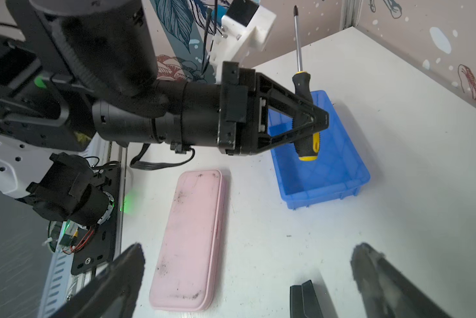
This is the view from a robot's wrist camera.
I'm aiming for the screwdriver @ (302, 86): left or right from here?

Right.

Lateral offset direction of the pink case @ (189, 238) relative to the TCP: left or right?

Left.

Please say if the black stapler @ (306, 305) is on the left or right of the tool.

Right.

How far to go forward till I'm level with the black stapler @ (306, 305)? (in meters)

About 0.09 m.

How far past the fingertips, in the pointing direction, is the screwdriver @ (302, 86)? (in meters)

About 0.15 m.

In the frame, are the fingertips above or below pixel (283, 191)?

Below.

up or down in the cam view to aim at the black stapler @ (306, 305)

Down.

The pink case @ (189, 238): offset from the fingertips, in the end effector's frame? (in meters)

0.09 m left / 0.21 m down / 0.18 m forward.

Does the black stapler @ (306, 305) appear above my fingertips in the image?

No.

